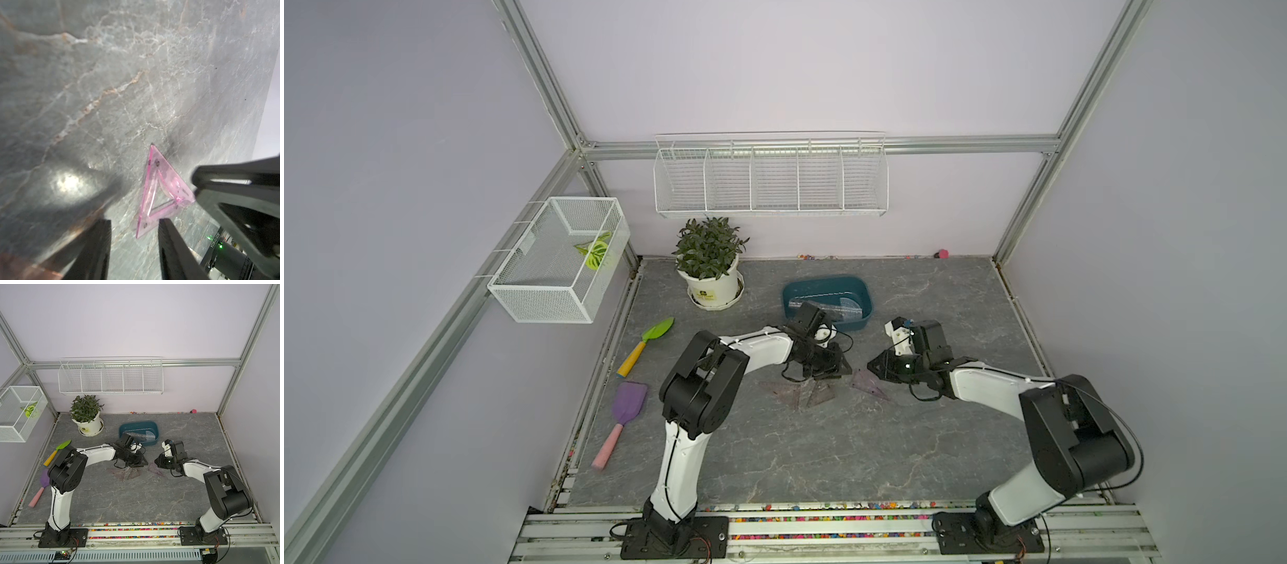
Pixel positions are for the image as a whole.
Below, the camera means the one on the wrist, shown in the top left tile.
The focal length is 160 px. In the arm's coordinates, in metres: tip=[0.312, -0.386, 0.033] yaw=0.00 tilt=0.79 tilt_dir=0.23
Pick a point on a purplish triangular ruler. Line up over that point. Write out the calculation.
Purplish triangular ruler: pixel (160, 194)
Going straight down, the gripper lands at: (118, 215)
Offset right in the image: about 0.047 m
Offset up in the image: about -0.008 m, after correcting for the viewing angle (in raw pixels, the point is above the landing spot)
Image right, in the arm's axes = (cos(yaw), sin(yaw)) = (cos(0.00), sin(0.00)) = (1.000, 0.000)
Image up, in the arm's axes = (-sin(yaw), cos(yaw)) = (0.000, 1.000)
Move = offset right * image right + offset up * image up = 0.047 * (1.000, 0.000) + (-0.008) * (0.000, 1.000) = (0.047, -0.008) m
Target = tip + move = (0.312, -0.386) + (0.047, -0.008) = (0.359, -0.394) m
Length of the move = sqrt(0.047^2 + (-0.008)^2) = 0.048 m
Already lined up (within 0.02 m)? 0.048 >= 0.02, so no
